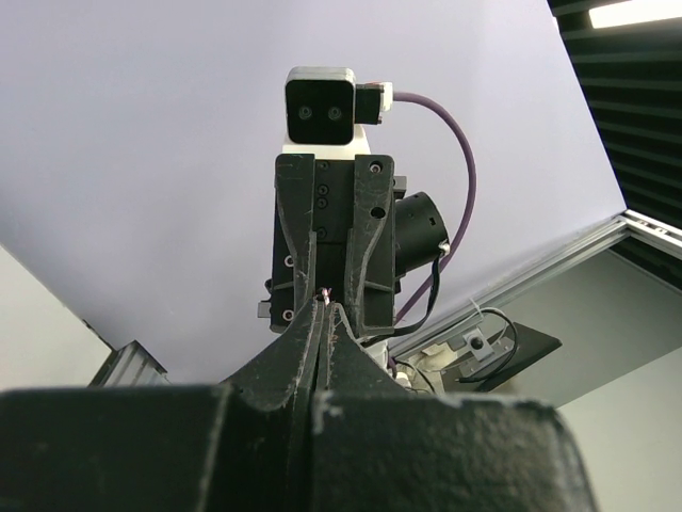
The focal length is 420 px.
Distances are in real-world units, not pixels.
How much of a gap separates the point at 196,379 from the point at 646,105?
270.1 centimetres

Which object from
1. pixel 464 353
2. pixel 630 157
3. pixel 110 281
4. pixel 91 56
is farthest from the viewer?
pixel 630 157

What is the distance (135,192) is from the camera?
0.686 meters

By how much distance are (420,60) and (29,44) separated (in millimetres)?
574

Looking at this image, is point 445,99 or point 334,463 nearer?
point 334,463

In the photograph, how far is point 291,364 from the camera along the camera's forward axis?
0.088 metres

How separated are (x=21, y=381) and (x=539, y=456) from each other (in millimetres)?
708

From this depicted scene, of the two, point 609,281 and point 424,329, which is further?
point 609,281

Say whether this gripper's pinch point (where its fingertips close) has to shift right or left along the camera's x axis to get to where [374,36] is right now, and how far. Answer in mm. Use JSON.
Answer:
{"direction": "right", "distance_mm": 59}

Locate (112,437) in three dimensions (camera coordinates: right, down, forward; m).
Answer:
(-0.017, 0.013, 0.032)

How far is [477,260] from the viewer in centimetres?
78.4

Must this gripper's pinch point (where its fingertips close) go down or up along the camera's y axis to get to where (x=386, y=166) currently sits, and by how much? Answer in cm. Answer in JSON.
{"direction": "up", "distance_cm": 6.9}

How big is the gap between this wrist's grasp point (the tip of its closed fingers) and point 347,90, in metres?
0.151

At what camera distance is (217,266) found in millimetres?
746

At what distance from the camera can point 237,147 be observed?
0.673 meters

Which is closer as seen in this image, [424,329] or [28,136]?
[28,136]

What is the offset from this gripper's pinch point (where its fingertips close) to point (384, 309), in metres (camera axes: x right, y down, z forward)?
(0.030, 0.010, 0.082)

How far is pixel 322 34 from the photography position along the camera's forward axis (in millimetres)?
624

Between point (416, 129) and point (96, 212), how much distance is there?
0.547m

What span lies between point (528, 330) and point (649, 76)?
2193mm

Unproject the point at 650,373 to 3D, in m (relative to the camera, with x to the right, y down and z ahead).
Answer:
(1.740, 0.630, 2.310)

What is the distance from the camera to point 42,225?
691 mm

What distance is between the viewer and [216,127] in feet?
2.165

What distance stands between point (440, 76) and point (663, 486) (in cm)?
220.9

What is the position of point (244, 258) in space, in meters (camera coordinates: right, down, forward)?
(-0.167, -0.004, 0.745)

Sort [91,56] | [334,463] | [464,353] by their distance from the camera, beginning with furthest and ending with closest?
[464,353] → [91,56] → [334,463]

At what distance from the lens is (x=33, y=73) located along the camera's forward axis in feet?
1.995
